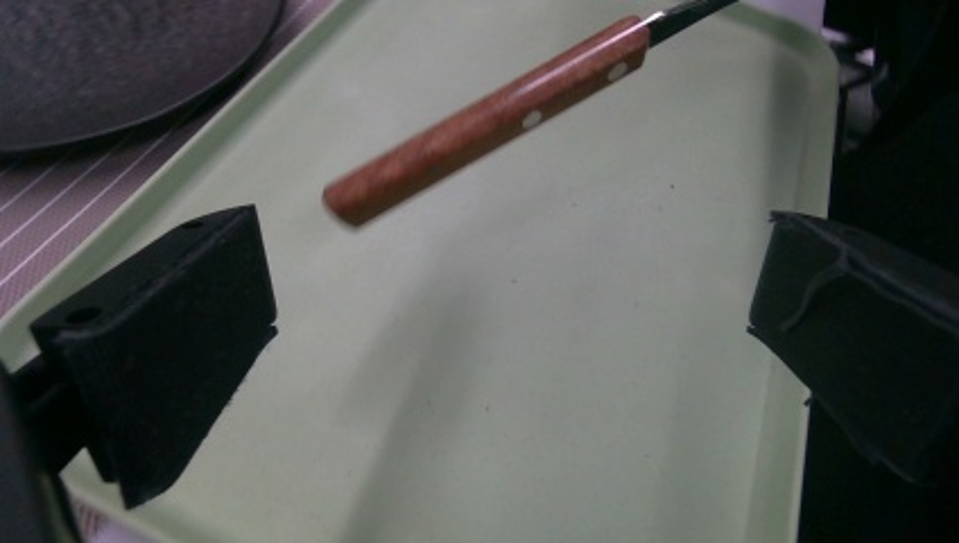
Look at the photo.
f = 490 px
Robot gripper fingers open to 3 centimeters: is the red-brown wooden handle narrow enough to fit between them? (Y/N) Y
Camera directions only: what left/right, up/down and forward/back move takes the tray at pixel [514, 388] to the red-brown wooden handle at pixel [577, 73]? Right 1.3 centimeters, up 9.6 centimeters, back 5.3 centimeters
